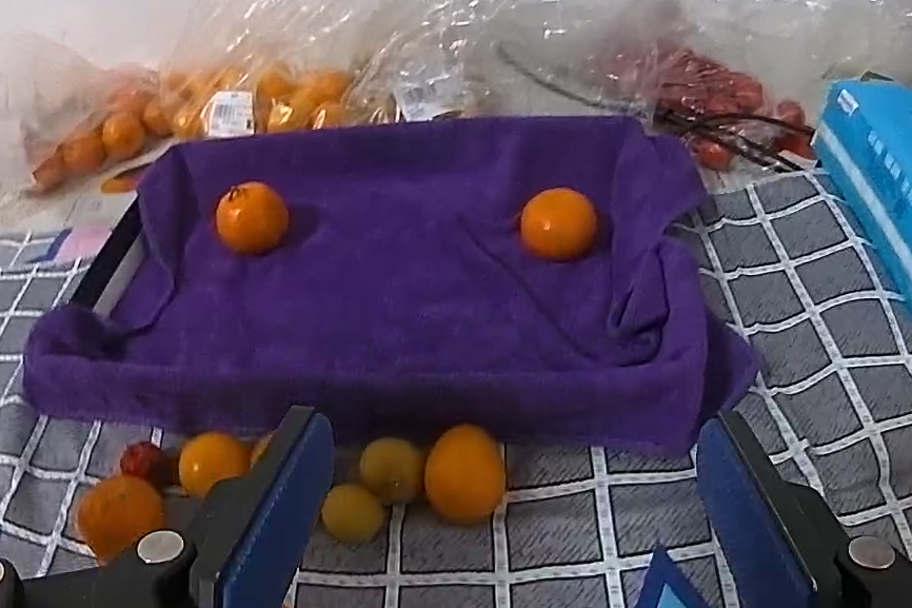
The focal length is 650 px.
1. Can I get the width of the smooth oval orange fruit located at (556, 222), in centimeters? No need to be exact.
Approximately 4 cm.
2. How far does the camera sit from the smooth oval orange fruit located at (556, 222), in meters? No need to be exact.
Roughly 0.34 m.
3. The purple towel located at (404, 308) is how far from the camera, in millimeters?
Its depth is about 328 mm.
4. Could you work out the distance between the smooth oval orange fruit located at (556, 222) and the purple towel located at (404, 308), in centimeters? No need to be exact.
Roughly 9 cm.
